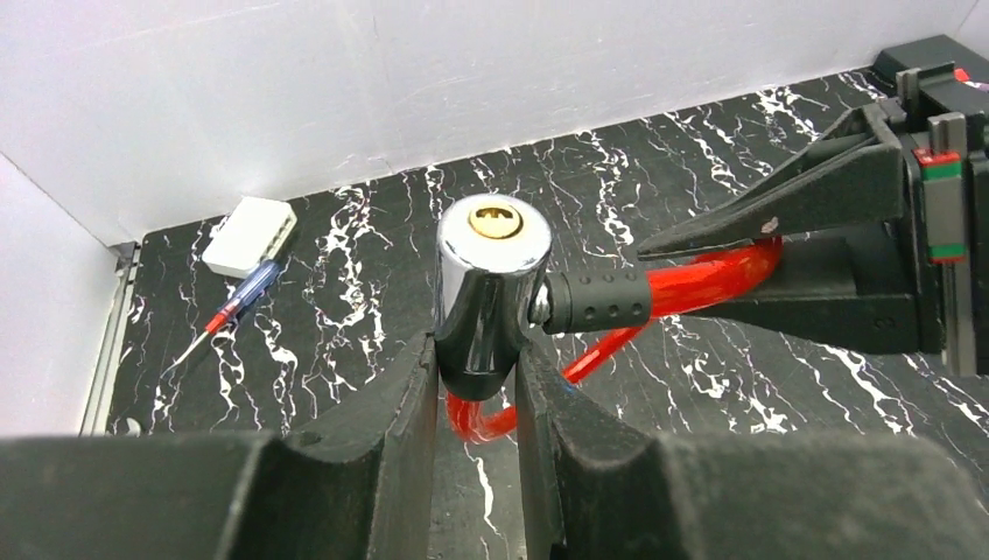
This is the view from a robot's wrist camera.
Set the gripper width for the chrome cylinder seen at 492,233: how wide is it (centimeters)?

It's about 2.2 centimeters across.

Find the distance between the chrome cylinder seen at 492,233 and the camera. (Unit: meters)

Looks like 0.107 meters.

